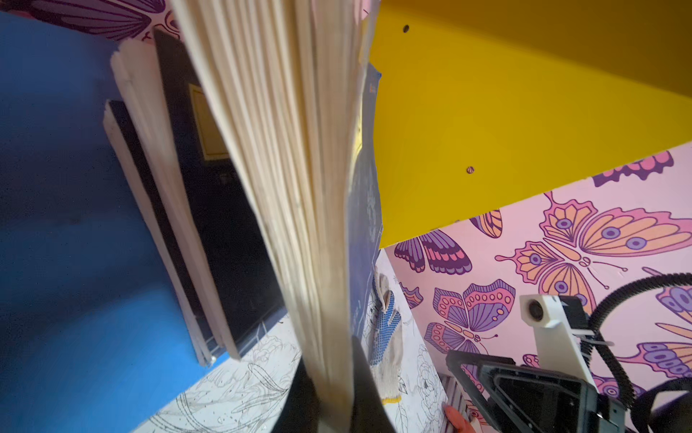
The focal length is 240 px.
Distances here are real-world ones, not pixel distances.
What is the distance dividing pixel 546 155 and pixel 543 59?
0.199 feet

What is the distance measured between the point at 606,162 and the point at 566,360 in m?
0.19

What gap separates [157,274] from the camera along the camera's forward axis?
132 millimetres

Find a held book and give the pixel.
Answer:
[299, 188]

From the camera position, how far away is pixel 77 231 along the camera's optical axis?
0.377 feet

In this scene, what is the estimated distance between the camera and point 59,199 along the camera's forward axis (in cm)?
11.4

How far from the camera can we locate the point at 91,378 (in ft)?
0.34

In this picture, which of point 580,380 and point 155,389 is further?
point 580,380

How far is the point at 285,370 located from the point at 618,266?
0.56 m

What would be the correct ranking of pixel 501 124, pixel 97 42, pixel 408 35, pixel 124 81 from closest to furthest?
pixel 124 81, pixel 97 42, pixel 501 124, pixel 408 35

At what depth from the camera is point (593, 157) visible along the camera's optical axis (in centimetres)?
16.1

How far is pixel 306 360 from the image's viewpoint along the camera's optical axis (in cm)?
6.3

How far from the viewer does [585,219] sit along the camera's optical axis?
42.2 cm

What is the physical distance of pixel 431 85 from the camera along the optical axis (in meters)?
0.21

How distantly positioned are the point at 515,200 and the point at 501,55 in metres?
0.10

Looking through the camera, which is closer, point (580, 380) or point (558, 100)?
point (558, 100)

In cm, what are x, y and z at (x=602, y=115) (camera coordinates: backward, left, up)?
(-15.5, -17.3, 5.7)

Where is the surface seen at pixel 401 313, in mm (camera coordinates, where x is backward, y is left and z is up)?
(-542, -154, -213)
